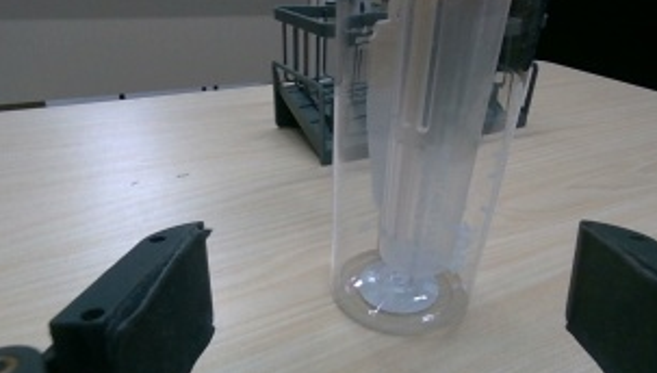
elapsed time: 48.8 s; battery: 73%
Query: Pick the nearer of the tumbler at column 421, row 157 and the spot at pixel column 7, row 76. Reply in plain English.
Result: I'd say the tumbler at column 421, row 157.
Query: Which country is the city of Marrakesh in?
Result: Morocco
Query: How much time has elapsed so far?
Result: 48.8 s
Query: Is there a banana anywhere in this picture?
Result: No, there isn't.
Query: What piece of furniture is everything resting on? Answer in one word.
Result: Table
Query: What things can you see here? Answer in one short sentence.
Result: A clear plastic container and a dark rack are on a light wooden table, with two dark gripper fingers in front.
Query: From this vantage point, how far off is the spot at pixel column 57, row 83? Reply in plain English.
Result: About 151.8 centimetres.
